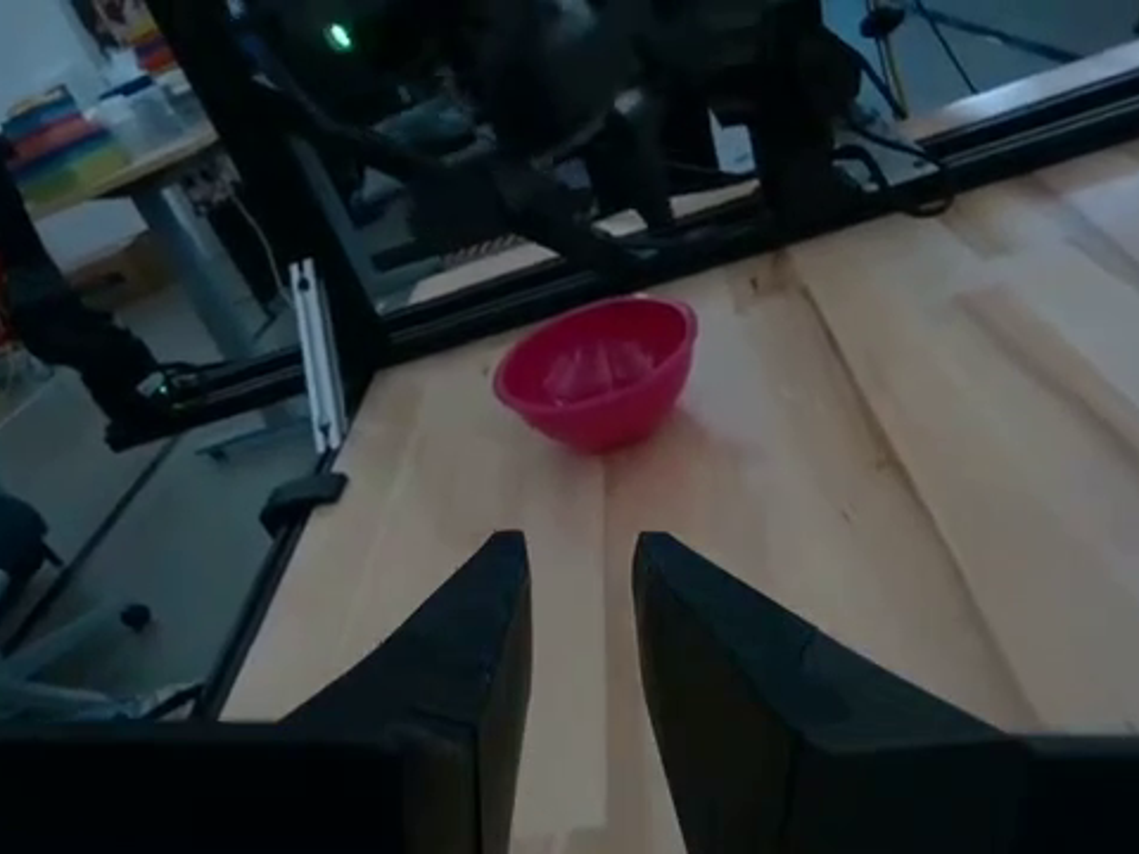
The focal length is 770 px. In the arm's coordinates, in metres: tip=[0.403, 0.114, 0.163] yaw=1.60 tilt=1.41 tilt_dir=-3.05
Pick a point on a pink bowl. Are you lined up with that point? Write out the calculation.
Pink bowl: at (596, 368)
Where the gripper would land if lowered straight down: below the image
Gap right in the image ≈ -0.005 m
Gap up in the image ≈ 0.333 m
Image right, in the arm's axes = (cos(yaw), sin(yaw)) = (cos(1.60), sin(1.60)) = (-0.029, 1.000)
Image up, in the arm's axes = (-sin(yaw), cos(yaw)) = (-1.000, -0.029)
Move = gap right × image right + gap up × image up = -0.005 × (-0.029, 1.000) + 0.333 × (-1.000, -0.029) = (-0.333, -0.015) m
Goal = tip + move = (0.403, 0.114) + (-0.333, -0.015) = (0.070, 0.099) m
Length of the move = √((-0.333)² + (-0.015)²) = 0.333 m
Lined up (within 0.02 m)? 0.333 ≥ 0.02, so no
